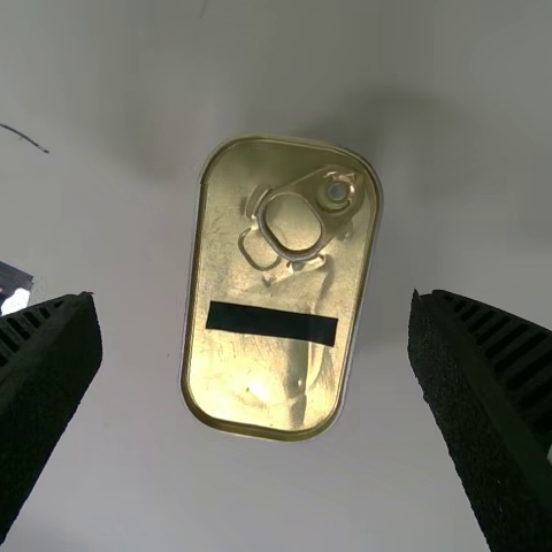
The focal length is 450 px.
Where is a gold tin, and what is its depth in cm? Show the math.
Location: (309, 289)
Edge pixels: (250, 435), (299, 140)
Apparent size = √((299 - 250)² + (435 - 140)²) = 299 px
Physical size ≈ 10.3 cm
Distance = focal length · physical size / apparent size = 450 · 10.3 / 299 = 15.5 cm
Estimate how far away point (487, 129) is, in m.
0.18
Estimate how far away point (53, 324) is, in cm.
9.7
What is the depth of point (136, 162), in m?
0.19
